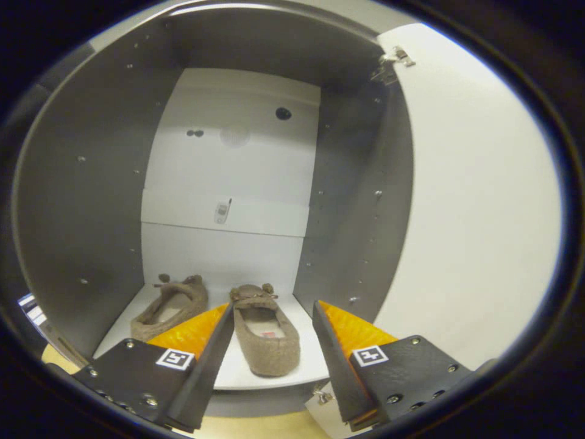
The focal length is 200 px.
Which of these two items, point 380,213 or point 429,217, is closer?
point 429,217

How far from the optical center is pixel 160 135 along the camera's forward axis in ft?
1.026

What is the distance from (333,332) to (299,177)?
372mm

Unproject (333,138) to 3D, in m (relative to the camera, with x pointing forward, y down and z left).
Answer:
(0.351, -0.180, -0.082)

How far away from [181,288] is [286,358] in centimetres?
18.6

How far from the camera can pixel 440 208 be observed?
0.141 m

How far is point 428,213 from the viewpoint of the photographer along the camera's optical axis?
154 mm

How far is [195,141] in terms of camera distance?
344 mm

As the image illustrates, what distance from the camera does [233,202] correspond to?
0.384 metres

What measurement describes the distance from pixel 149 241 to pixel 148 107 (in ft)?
0.998

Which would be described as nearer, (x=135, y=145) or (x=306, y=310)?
(x=135, y=145)

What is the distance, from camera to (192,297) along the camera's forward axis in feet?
0.803

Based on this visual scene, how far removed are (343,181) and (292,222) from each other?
0.529 feet

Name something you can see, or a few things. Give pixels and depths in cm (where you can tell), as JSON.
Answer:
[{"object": "shoe cabinet", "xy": [81, 202]}, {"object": "hinge", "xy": [388, 61]}, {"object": "small fitting", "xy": [222, 212], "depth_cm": 37.9}]

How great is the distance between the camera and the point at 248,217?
39.8 centimetres

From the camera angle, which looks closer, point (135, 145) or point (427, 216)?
point (427, 216)

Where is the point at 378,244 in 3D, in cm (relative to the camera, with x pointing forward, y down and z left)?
(21.8, 3.2, -10.1)

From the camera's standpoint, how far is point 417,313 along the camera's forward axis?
14.0 cm
